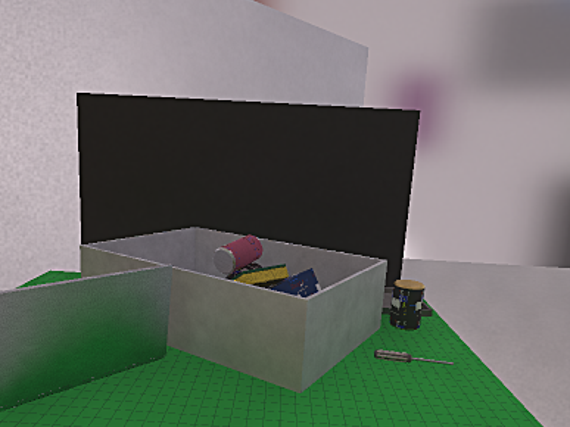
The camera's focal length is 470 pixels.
The can at [407, 304] lies at roughly 112 cm from the camera.
Out of the laptop at [71, 334] and the sponge at [262, 276], the one further from the camera is the sponge.
The camera depth at the spot at [233, 274] is 110 cm.
The spot at [13, 333] appears at a camera distance of 66 cm.
The spot at [236, 364] sits 86 cm from the camera.
In this photo, of the spot at [231, 156] and the spot at [24, 302], the one closer to the camera is the spot at [24, 302].
The spot at [112, 309] lies at roughly 78 cm from the camera.
The picture puts the spot at [248, 277] at a depth of 94 cm.
